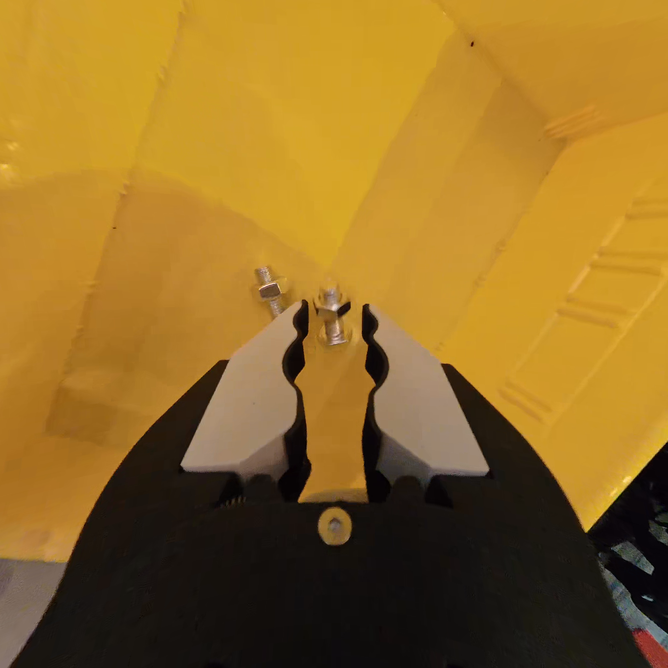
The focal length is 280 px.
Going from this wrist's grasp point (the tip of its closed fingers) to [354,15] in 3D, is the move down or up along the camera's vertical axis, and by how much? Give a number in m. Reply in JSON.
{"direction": "up", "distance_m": 0.117}

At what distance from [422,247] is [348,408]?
0.355ft

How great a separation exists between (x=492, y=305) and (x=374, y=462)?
12.7 centimetres

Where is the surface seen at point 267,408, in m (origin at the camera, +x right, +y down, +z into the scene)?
(-0.018, 0.020, 0.077)

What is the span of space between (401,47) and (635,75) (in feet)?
0.311

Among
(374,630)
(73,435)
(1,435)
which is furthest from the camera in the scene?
(73,435)

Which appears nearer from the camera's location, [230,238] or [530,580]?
[530,580]

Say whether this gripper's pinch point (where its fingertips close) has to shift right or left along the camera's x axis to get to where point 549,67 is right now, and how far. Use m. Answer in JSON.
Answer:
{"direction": "right", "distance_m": 0.095}

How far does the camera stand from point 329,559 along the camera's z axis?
45mm

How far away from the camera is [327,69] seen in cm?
12.0

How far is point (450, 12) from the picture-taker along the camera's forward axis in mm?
122

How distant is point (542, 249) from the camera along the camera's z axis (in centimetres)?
14.7

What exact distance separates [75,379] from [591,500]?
0.744 feet

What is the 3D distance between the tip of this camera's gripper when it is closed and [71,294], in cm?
11.5

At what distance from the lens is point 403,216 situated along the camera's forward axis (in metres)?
0.148

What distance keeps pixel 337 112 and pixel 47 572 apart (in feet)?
1.021

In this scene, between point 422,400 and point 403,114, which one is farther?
point 403,114

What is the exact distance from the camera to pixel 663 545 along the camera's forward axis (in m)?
1.522

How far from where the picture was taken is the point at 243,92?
0.116 meters

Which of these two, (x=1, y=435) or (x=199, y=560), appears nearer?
(x=199, y=560)

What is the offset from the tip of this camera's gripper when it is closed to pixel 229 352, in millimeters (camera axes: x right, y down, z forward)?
(-58, 25, 1)

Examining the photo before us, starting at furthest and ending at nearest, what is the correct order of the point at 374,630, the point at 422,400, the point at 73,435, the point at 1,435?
the point at 73,435, the point at 1,435, the point at 422,400, the point at 374,630

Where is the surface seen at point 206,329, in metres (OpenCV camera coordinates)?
(-0.066, -0.002, 0.146)

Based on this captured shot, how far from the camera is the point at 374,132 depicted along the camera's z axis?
0.132 meters

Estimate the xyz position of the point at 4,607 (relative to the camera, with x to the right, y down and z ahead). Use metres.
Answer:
(-0.207, 0.172, 0.176)

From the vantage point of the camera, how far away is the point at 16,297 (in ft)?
0.301

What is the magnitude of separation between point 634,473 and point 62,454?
0.243 metres
